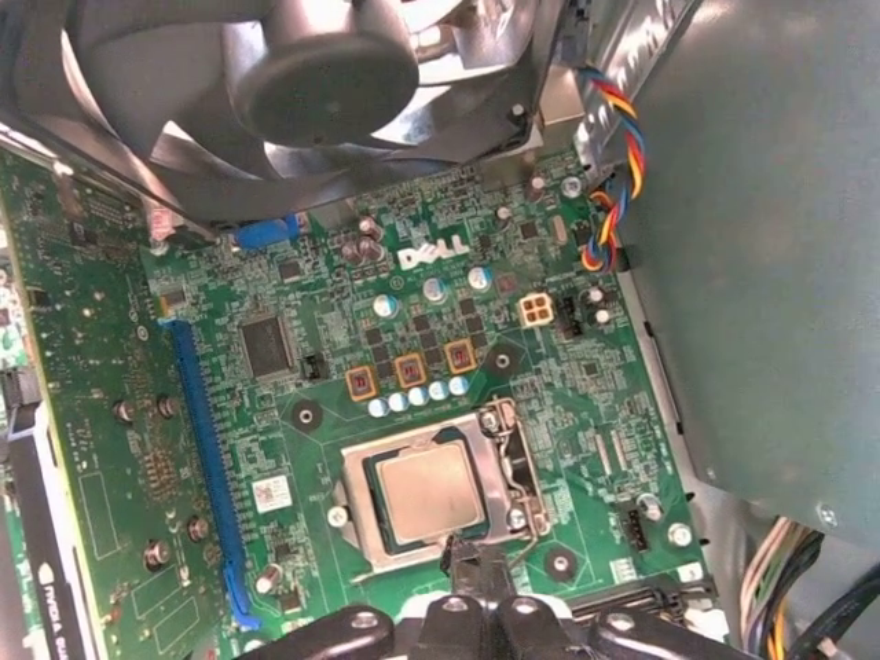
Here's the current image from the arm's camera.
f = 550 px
<question>Toward which side of the frame must the black fan be moved to get to the metal-framed socket? Say left or right.</question>
<answer>right</answer>
<question>Direction check: does moving the green motherboard at column 332, row 399 to the metal-framed socket mean going left or right in the image?</question>
<answer>right</answer>
<question>If the black fan were pushed to the metal-framed socket, would it move closer to the viewer or farther from the viewer?</question>
<answer>farther</answer>
<question>In the image, is the green motherboard at column 332, row 399 up or down from the black fan?</question>
<answer>down</answer>
<question>If the cpu at column 429, row 492 had to go to where the metal-framed socket at column 512, row 461 is, what would the move be in the camera's left/right, up/down and forward/back directions? No need to be exact.</question>
<answer>3 centimeters to the right; 1 centimeter up; 0 centimeters forward</answer>
